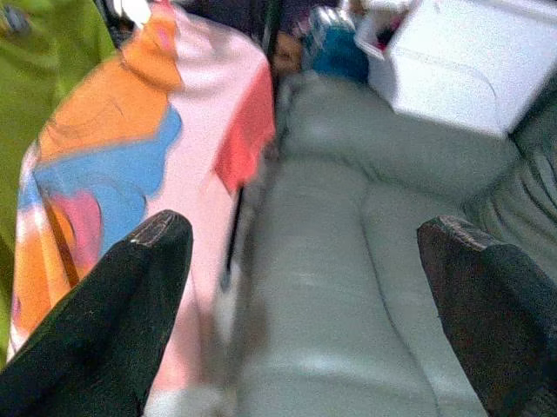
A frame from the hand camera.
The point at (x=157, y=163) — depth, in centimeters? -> 41.2 cm
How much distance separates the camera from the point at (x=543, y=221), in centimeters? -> 72.4 cm
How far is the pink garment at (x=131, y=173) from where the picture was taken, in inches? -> 15.6 in
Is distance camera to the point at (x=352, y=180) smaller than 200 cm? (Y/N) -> Y
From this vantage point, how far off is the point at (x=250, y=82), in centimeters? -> 47.3 cm
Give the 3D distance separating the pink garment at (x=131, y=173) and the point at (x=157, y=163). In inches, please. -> 1.2 in
